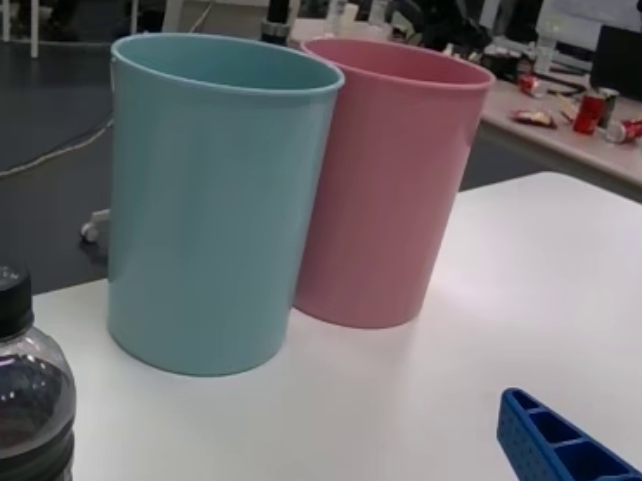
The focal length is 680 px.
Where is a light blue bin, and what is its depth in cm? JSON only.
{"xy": [215, 172], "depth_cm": 43.1}
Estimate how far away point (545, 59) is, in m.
2.473
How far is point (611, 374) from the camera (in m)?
0.575
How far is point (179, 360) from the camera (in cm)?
50.2
